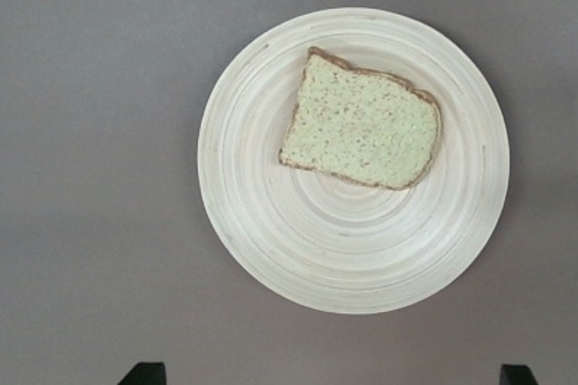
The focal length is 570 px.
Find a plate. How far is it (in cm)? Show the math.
Pixel: (339, 247)
Edges: (198, 161), (508, 161)
Apparent size = 508 − 198 = 310 px
Physical size ≈ 30.0 cm
Depth = focal length × physical size ÷ apparent size = 570 × 30.0 ÷ 310 = 55.2 cm
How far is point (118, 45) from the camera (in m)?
0.568
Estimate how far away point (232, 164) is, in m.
0.561
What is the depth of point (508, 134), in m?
0.574
